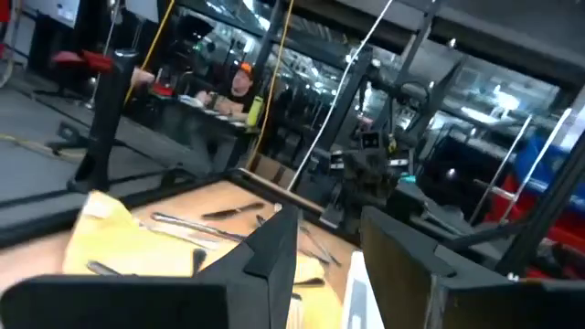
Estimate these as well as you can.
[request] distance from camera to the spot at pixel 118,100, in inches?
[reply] Around 82.3 in.
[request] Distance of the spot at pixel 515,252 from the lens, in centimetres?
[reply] 67.7 cm from the camera.
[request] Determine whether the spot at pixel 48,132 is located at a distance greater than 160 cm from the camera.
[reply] Yep
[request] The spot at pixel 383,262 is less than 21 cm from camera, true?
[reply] Yep
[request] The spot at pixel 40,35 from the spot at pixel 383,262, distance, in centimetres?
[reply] The distance is about 550.8 cm.
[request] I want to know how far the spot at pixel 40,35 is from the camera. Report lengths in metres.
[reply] I'd estimate 3.960 m.
